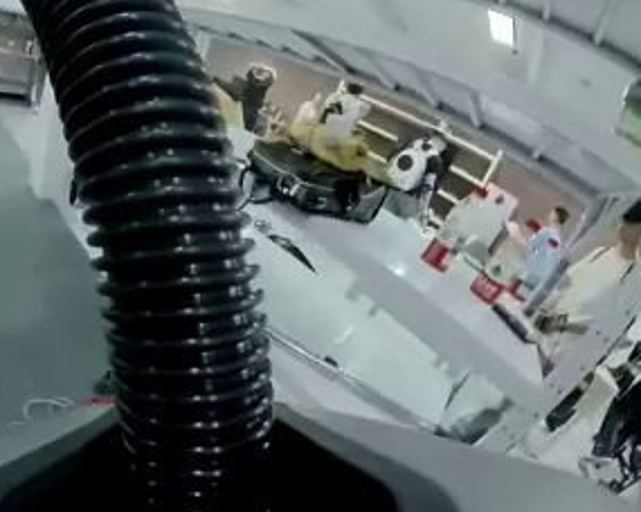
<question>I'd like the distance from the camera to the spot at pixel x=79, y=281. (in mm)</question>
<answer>The depth is 1130 millimeters.</answer>
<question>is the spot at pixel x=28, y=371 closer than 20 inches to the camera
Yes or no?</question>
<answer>no</answer>
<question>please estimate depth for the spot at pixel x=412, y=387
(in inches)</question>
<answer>I'd say 42.8 inches.</answer>
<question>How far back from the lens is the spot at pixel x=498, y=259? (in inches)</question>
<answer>Approximately 28.4 inches.</answer>
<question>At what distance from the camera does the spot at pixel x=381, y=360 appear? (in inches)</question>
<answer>44.3 inches from the camera.</answer>
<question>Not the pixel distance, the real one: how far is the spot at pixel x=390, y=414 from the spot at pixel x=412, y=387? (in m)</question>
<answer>About 0.197 meters, straight-line.</answer>
